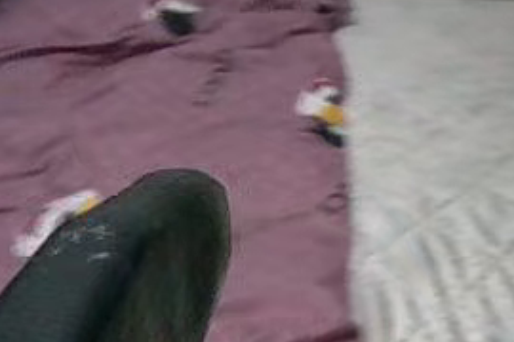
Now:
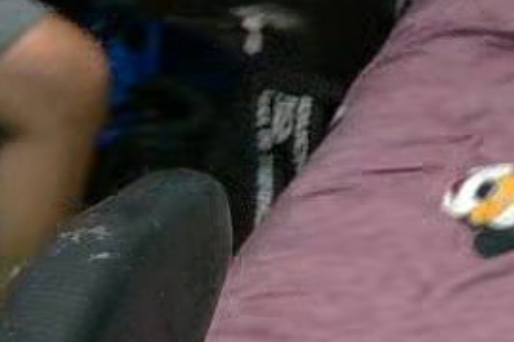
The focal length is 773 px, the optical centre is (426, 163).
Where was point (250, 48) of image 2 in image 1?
out of view
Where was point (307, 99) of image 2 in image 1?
out of view
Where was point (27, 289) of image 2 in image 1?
on the gripper
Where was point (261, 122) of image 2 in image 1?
out of view
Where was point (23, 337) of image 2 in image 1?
on the gripper
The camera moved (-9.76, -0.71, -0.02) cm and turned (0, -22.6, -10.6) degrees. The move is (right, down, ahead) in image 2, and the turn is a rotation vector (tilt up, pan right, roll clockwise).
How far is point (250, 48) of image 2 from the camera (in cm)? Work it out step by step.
Same point in image 1: out of view, so can't triangulate
Estimated depth ≈ 116.8 cm
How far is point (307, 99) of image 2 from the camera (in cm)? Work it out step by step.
Same point in image 1: out of view, so can't triangulate
Estimated depth ≈ 115.1 cm
